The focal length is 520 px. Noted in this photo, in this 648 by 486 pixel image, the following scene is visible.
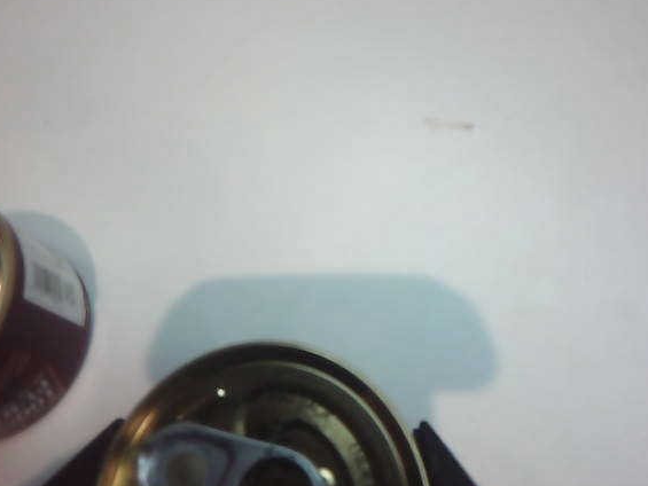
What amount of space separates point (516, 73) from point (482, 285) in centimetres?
7.1

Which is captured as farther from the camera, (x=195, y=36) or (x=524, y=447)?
(x=195, y=36)

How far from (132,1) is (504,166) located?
0.142 metres

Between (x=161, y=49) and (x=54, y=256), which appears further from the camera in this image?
(x=161, y=49)

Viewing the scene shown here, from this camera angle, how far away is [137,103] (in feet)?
0.556

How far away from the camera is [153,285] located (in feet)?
0.469

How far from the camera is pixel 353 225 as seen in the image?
0.478ft

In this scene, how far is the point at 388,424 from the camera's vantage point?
8.9 cm

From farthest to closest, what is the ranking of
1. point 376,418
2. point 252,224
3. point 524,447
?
point 252,224 > point 524,447 > point 376,418

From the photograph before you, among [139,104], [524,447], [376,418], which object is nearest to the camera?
[376,418]

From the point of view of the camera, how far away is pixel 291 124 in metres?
0.161

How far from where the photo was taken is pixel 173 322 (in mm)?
138

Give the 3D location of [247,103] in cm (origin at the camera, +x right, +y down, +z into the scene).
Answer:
(-2.5, -4.4, 16.6)

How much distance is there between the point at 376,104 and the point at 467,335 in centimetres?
7.5

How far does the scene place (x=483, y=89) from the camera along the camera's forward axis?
0.161 meters

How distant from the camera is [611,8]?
0.169 m

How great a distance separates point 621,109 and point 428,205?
6.5 centimetres

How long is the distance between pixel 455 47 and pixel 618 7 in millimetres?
55

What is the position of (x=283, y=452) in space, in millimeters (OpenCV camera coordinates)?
(-7, 35, 88)

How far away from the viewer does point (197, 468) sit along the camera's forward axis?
8.8 cm

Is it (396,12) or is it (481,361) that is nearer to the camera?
(481,361)

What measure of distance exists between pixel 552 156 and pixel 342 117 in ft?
0.204

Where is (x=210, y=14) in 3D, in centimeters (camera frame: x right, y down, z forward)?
(-4.0, -8.0, 18.2)
